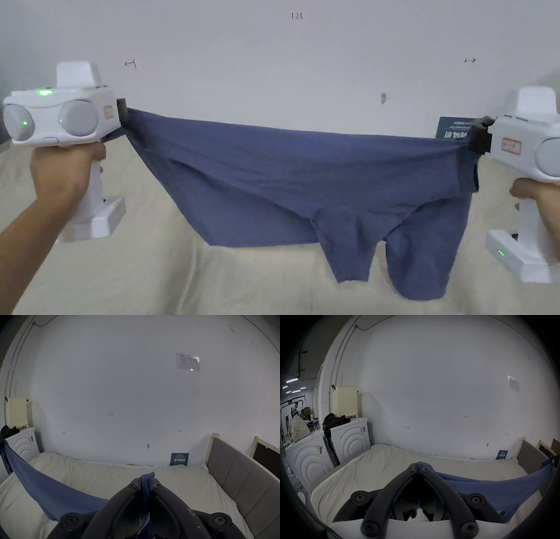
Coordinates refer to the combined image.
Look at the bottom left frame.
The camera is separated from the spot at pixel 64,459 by 87.2 centimetres.
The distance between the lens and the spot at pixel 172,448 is 88.6 centimetres.
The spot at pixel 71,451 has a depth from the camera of 101.2 centimetres.
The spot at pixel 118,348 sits 75.5 centimetres from the camera.
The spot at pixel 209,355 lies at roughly 67.1 centimetres from the camera.
